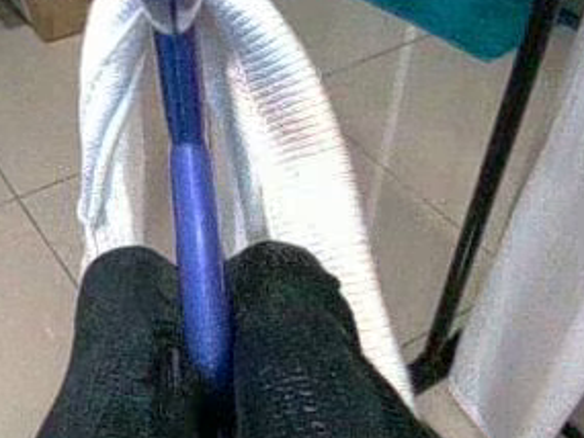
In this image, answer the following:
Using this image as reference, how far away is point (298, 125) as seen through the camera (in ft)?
0.388

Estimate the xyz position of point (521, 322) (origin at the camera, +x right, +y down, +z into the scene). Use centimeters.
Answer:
(23.1, 10.6, 90.7)

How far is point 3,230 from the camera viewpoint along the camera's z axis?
1.238 metres

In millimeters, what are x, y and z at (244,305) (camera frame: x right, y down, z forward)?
(-5, 8, 81)

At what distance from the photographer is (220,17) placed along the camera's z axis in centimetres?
10.9

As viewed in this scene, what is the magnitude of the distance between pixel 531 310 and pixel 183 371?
2.773 feet

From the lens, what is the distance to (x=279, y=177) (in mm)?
119

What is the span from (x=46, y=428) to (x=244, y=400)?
19 millimetres

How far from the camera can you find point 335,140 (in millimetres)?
122

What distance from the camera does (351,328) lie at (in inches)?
3.13

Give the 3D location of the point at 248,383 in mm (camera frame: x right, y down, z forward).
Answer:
(-4, 14, 69)

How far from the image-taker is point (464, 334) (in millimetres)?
1032

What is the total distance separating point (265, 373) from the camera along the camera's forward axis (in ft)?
0.228

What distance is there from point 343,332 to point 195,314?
0.54 inches

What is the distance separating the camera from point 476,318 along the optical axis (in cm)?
99.7
